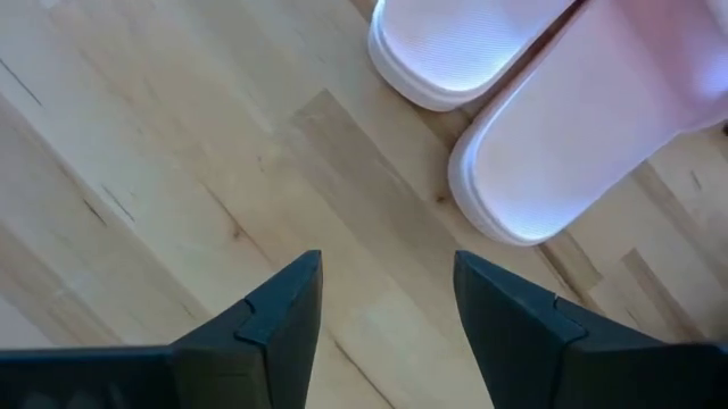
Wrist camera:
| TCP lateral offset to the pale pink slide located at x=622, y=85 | 14 cm to the right |
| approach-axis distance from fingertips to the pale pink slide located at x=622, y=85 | 12 cm |
